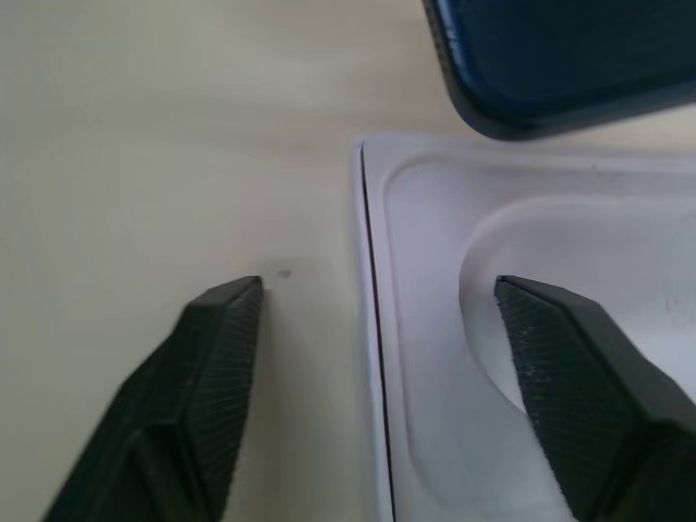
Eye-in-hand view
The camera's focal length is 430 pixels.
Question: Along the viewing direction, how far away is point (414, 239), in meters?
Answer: That's 0.107 meters.

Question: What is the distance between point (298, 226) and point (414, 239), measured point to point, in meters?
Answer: About 0.031 meters apart.

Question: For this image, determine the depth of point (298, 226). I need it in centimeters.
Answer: That's 11.4 centimeters.

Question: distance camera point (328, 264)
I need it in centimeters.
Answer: Roughly 11.1 centimeters from the viewpoint.

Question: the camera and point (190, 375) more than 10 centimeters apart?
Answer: no

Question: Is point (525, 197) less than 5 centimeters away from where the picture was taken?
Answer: no

